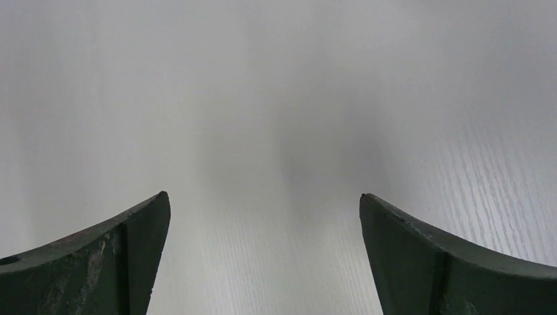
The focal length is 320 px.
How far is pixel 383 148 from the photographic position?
0.229 m

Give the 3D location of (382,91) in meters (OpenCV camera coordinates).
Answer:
(0.076, -0.048, 0.232)

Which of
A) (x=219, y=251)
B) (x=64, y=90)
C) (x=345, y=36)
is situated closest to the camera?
(x=345, y=36)

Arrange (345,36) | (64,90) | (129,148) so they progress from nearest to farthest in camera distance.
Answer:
(345,36) < (129,148) < (64,90)

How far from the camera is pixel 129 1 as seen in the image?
12.81 inches

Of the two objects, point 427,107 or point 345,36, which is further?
point 345,36

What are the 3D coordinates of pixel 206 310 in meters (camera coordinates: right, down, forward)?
(-0.063, 0.134, 0.274)

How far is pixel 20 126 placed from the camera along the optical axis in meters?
0.379

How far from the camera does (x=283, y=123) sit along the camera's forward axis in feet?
0.845

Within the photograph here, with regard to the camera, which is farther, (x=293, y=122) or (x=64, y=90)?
(x=64, y=90)

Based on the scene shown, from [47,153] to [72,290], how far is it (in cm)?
36.2

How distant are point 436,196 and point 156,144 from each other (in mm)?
244

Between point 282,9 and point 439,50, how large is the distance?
4.98 inches

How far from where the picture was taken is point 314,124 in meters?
0.248

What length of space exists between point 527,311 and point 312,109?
205 mm

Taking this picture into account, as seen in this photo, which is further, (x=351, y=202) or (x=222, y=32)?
(x=222, y=32)

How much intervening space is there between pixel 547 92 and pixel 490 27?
54 millimetres

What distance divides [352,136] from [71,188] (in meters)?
0.306

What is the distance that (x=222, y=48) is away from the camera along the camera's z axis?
0.282 metres

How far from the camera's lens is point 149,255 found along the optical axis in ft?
0.396

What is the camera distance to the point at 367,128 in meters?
0.234

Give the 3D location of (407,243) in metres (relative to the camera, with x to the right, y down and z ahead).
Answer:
(0.040, 0.027, 0.100)

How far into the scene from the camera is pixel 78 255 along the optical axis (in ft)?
0.253
